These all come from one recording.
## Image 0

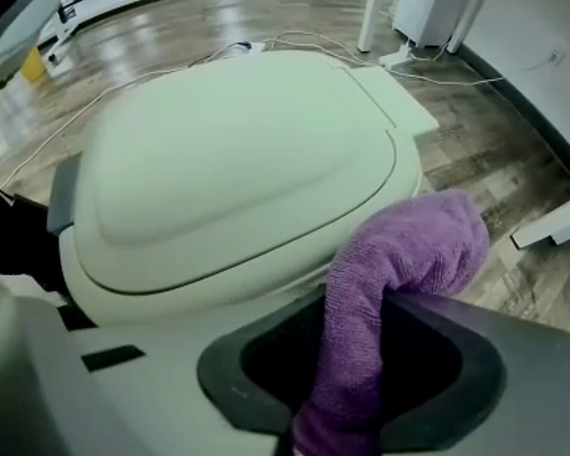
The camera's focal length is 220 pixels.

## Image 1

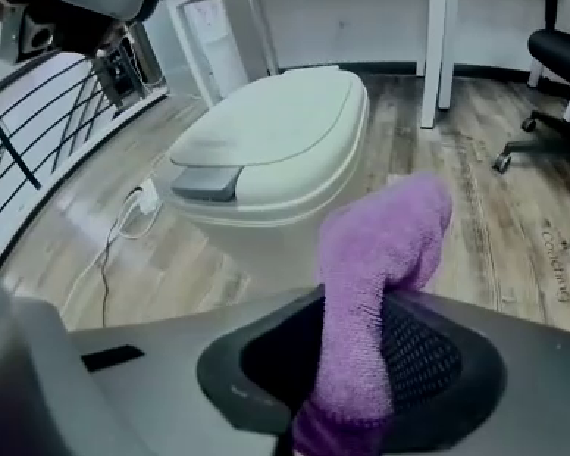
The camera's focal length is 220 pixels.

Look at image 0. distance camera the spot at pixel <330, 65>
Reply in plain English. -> Its depth is about 7 inches.
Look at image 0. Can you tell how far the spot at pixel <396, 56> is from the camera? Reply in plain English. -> Roughly 30 inches.
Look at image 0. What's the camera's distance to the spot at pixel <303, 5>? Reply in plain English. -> It's about 44 inches away.
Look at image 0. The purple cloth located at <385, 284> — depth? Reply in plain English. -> Around 4 inches.
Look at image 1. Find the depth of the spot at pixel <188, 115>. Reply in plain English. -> Close to 62 inches.
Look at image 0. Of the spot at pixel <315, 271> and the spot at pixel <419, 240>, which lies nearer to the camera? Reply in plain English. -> Looks like the spot at pixel <419, 240>.
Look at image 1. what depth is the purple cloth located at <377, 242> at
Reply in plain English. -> Around 4 inches.
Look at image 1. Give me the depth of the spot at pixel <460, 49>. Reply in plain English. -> 31 inches or so.
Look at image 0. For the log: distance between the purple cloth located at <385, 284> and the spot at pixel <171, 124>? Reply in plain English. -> My estimate is 7 inches.
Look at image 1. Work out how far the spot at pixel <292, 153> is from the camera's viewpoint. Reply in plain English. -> Looks like 7 inches.
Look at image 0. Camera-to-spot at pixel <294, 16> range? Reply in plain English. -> The spot at pixel <294, 16> sits about 40 inches away.
